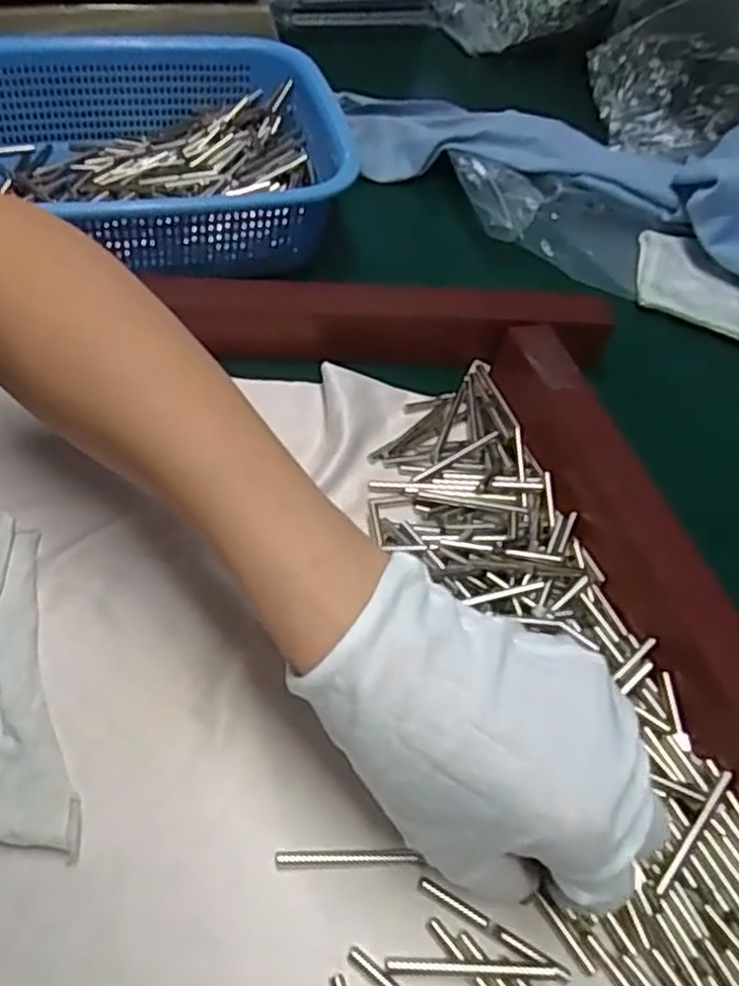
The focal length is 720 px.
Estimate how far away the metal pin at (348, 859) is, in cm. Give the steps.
Edges: (273, 860), (421, 857)
Actual size ≈ 5.3 cm
Apparent size = sqrt((421 - 273)^2 + (860 - 857)^2) = 148 px
Distance from the camera = focal length * actual size / apparent size = 720 * 5.3 / 148 = 25.8 cm
